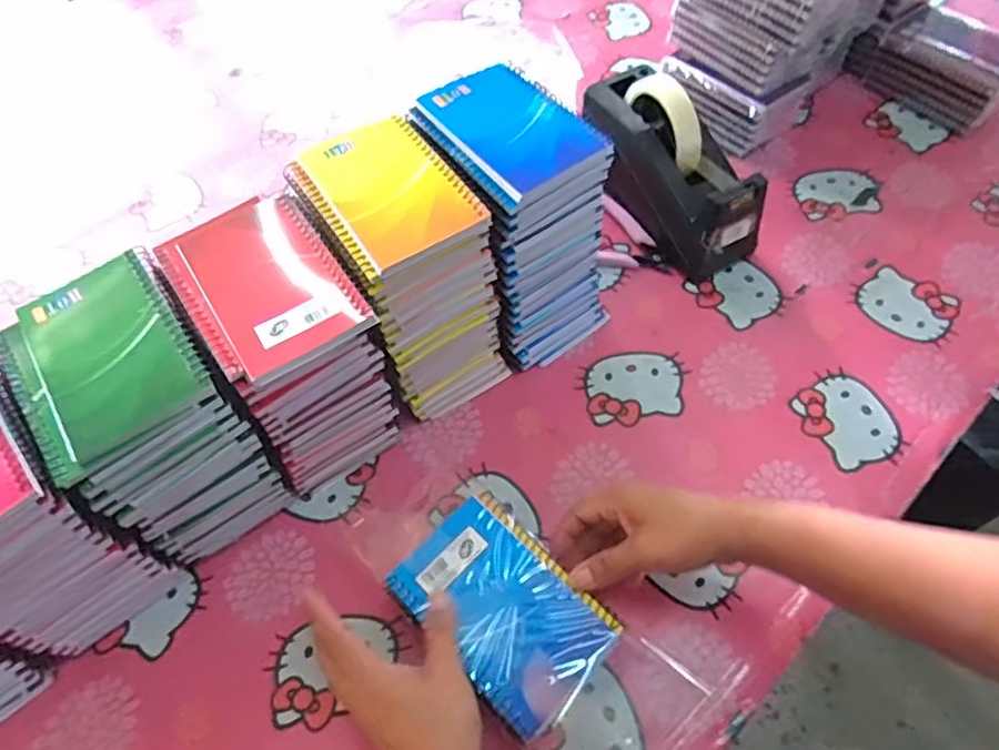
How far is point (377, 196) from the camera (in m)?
0.436
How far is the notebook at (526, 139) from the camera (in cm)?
46.7
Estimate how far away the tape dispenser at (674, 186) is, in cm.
62.2
